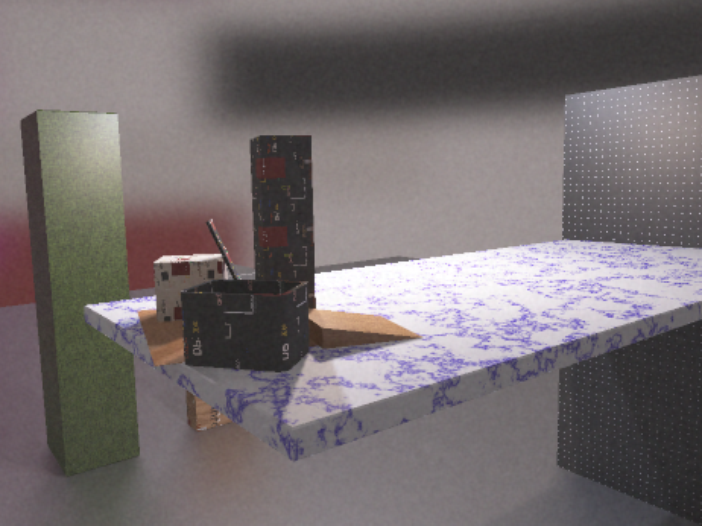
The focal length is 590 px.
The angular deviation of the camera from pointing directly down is 82 degrees.
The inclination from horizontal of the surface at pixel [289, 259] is 90 degrees.
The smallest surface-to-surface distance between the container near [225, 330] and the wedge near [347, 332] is 16 millimetres.
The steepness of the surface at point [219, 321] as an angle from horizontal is 90 degrees.
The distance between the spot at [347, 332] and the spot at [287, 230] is 187 millimetres.
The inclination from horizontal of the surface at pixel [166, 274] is 90 degrees.
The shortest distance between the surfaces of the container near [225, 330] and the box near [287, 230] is 105 millimetres.
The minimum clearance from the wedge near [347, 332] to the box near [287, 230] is 17 millimetres.
